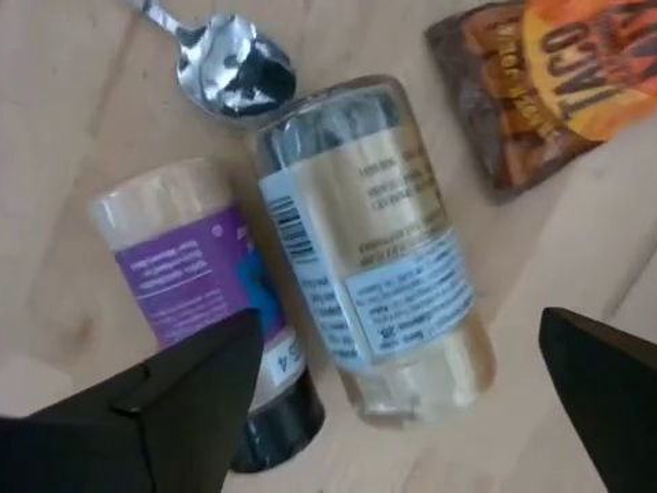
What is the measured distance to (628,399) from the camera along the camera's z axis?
73mm

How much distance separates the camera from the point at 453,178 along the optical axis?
0.615 ft

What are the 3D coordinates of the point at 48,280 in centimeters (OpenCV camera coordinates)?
(-11.5, 1.4, 19.0)

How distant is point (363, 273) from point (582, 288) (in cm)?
12.3

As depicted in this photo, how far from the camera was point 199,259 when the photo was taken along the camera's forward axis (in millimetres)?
145

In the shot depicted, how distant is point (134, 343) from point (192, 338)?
124 mm

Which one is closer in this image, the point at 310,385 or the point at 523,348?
the point at 310,385

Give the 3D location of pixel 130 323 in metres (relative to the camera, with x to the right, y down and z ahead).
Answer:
(-0.084, 0.033, 0.193)

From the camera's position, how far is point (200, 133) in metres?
0.182

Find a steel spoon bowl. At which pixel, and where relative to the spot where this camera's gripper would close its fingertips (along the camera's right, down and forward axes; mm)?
(236, 71), offset (-51, -82, 54)

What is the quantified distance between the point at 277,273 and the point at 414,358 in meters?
0.073

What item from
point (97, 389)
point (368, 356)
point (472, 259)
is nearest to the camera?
point (97, 389)

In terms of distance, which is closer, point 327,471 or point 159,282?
point 159,282

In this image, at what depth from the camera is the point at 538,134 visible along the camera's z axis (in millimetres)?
176

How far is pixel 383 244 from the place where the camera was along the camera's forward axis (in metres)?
0.135

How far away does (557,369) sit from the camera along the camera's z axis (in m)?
0.095

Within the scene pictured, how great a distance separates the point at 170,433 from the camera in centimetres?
6.7

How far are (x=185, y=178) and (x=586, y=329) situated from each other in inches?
4.78
